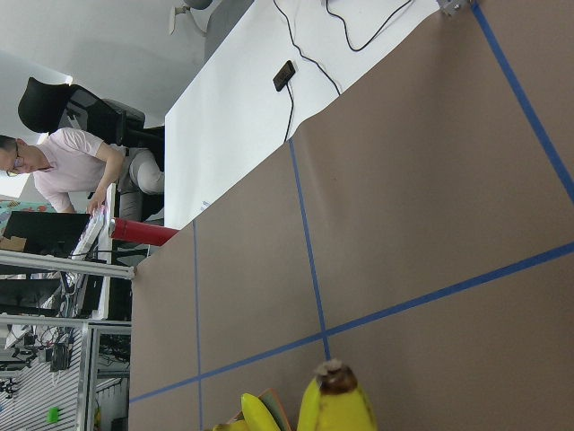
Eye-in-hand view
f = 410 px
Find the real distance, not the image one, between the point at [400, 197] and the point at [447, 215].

Approximately 2.8 inches

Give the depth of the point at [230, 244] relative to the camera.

Approximately 30.8 inches

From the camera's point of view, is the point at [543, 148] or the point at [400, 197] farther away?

The point at [400, 197]

